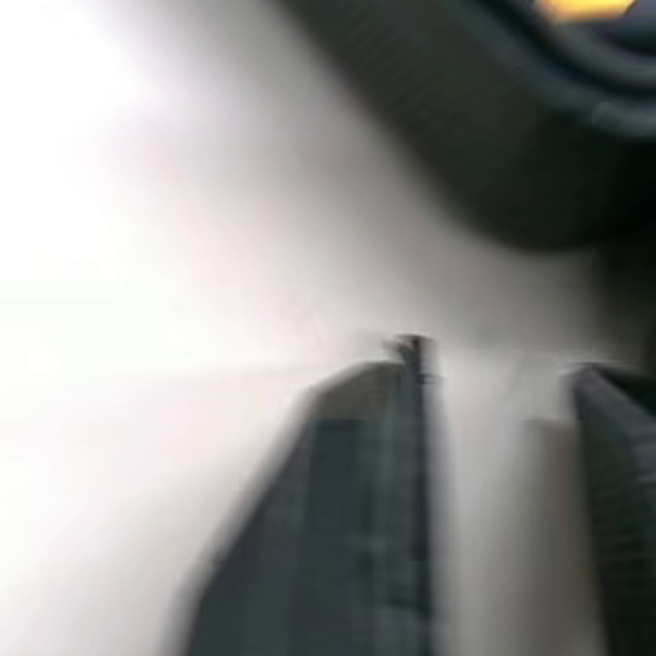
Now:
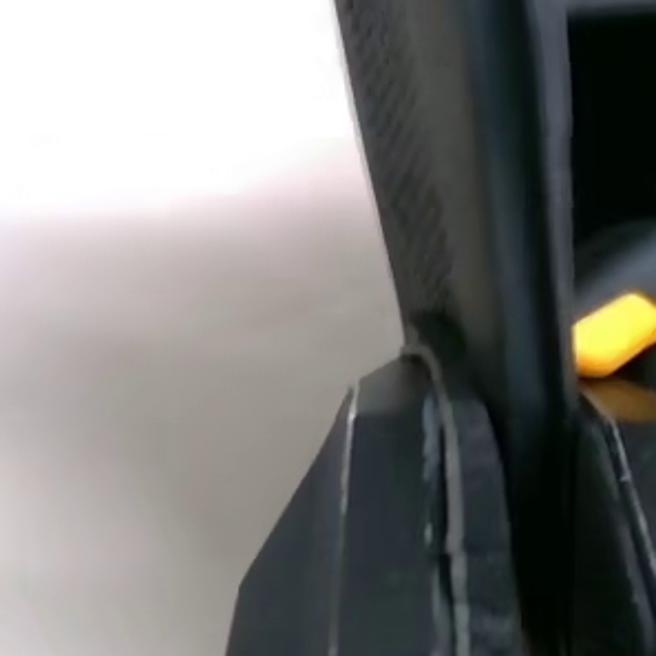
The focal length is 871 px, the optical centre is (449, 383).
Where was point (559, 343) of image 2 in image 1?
moved
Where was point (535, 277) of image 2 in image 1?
moved
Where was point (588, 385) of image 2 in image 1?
moved
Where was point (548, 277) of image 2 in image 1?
moved
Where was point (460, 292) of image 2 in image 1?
moved
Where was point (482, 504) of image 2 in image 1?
on the gripper
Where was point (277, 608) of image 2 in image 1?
on the gripper
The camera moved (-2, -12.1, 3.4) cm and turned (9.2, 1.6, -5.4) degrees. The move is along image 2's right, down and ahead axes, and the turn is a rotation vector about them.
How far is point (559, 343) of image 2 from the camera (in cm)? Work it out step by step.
In image 1: it moved, so can't triangulate
Depth by eye ≈ 7.3 cm
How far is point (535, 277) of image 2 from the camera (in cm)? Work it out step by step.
In image 1: it moved, so can't triangulate
Depth by eye ≈ 7.1 cm
